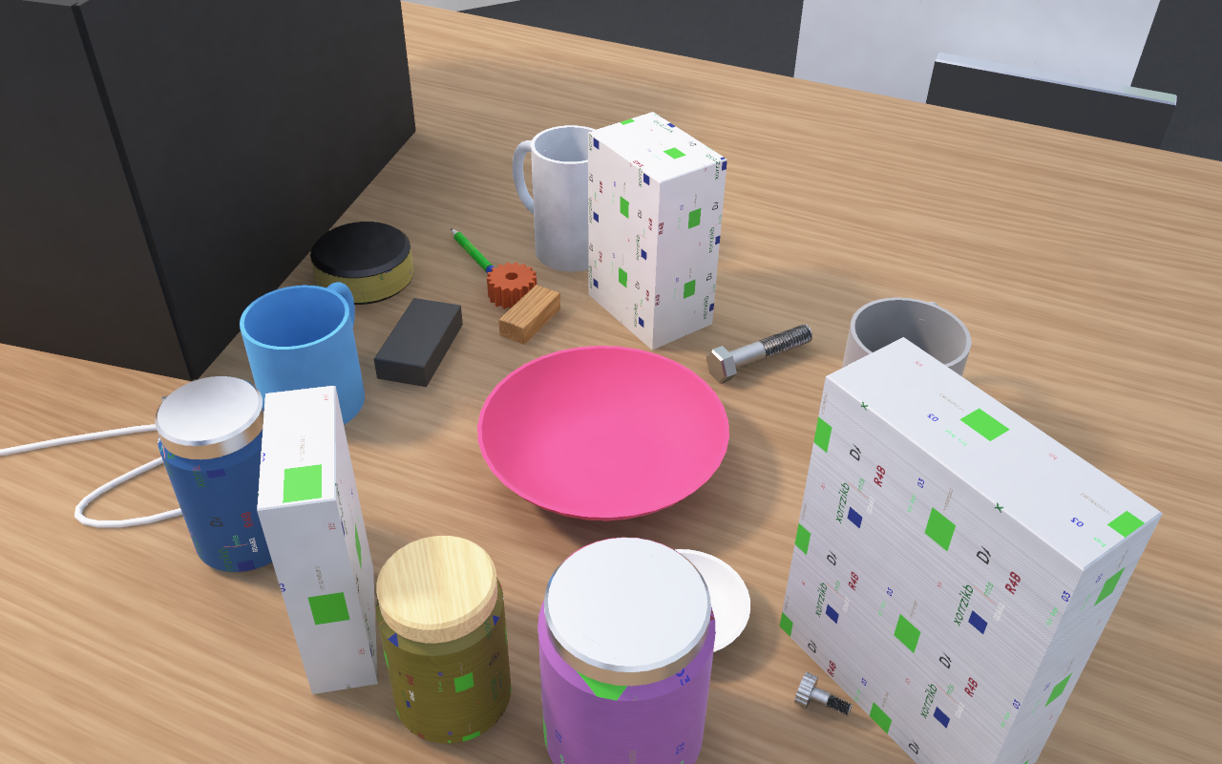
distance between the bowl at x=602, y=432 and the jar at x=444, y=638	28.0 cm.
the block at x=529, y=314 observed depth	87.3 cm.
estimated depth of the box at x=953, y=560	50.1 cm.
